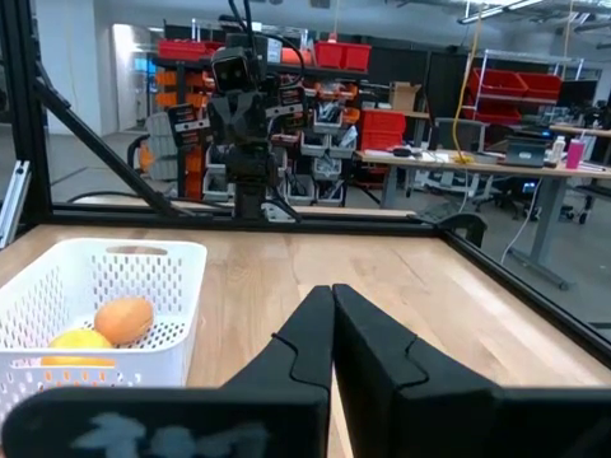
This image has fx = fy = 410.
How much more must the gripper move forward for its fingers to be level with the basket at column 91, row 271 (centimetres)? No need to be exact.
Looks like 29cm.
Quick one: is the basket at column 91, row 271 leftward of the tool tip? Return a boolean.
true
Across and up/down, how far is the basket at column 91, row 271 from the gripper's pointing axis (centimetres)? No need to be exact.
The gripper should go 22cm left and 13cm down.
